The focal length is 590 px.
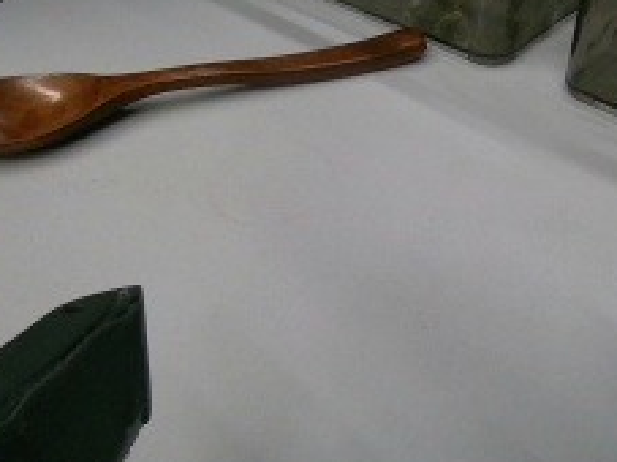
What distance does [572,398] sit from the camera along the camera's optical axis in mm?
123

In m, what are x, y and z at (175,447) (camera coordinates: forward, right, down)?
(0.132, -0.029, 0.048)

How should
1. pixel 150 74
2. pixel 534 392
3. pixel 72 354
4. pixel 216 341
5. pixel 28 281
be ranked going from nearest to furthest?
pixel 72 354, pixel 534 392, pixel 216 341, pixel 28 281, pixel 150 74

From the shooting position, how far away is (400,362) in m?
0.14

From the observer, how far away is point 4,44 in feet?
0.92

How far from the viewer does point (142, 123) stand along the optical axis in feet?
0.73

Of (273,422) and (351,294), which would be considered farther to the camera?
(351,294)

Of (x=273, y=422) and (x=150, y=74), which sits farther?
(x=150, y=74)

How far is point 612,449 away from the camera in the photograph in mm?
114

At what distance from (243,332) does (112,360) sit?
0.08m

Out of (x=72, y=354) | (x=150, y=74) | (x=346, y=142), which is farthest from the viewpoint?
(x=150, y=74)

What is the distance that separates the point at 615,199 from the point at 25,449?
15.5cm

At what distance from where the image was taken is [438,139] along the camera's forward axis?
0.19 metres

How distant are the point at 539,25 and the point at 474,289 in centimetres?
12.5

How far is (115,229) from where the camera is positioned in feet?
0.61

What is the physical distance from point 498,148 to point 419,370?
3.27 inches

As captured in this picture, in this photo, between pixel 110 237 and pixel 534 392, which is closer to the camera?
pixel 534 392

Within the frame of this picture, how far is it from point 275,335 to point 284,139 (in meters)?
0.08

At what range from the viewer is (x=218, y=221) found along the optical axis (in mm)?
180

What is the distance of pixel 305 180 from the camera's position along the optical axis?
7.34 inches

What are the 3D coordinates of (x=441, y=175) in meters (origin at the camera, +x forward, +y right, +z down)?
(0.179, 0.041, -0.017)

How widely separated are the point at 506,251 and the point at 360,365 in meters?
0.05

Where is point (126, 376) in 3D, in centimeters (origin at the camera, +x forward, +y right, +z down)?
(7.7, -2.3, 1.9)
